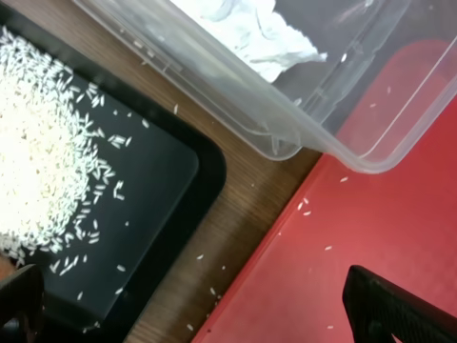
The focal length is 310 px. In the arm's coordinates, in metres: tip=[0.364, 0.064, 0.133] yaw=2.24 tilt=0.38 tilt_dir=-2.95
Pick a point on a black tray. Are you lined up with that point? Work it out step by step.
Black tray: at (173, 193)
Going straight down, the gripper lands at: (161, 194)
Gap right in the image ~ 0.009 m
Gap up in the image ~ 0.000 m
Image right, in the arm's axes = (cos(yaw), sin(yaw)) = (cos(2.24), sin(2.24)) = (-0.620, 0.784)
Image up, in the arm's axes = (-sin(yaw), cos(yaw)) = (-0.784, -0.620)
Move = gap right * image right + gap up * image up = 0.009 * (-0.620, 0.784) + 0.000 * (-0.784, -0.620) = (-0.006, 0.007) m
Goal = tip + move = (0.364, 0.064) + (-0.006, 0.007) = (0.358, 0.071) m
Distance to move = sqrt((-0.006)**2 + 0.007**2) = 0.009 m
Lined up (within 0.02 m)? 0.009 < 0.02, so yes
